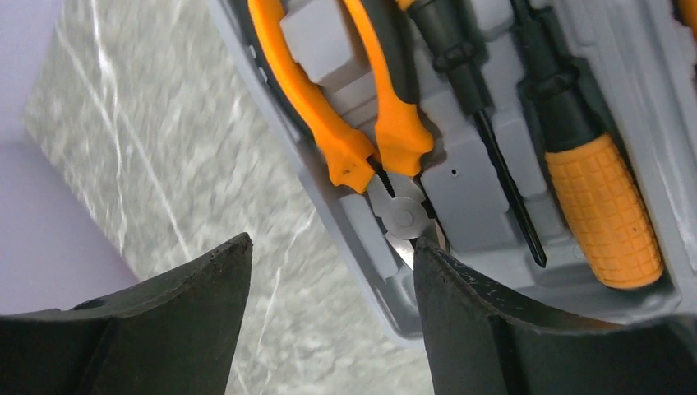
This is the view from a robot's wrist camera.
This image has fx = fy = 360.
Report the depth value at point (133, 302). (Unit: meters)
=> Approximately 0.076m.
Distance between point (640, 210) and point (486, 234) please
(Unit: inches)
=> Approximately 1.9in.
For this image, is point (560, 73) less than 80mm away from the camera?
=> No.
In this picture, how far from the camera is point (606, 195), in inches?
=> Approximately 4.4in.
